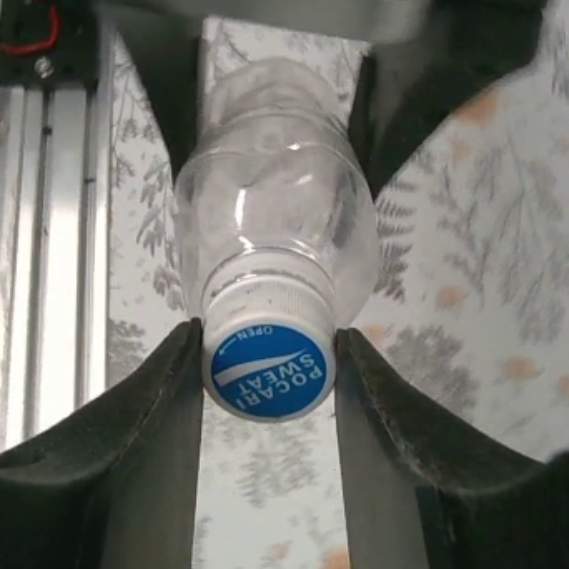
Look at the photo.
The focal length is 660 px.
1. Longest side of the white cap — how long?
Approx. 3.9 cm.
2. Jaw opening for the white cap?
Approx. 2.8 cm.
3. Find the depth of the white cap.
Approx. 13.6 cm.
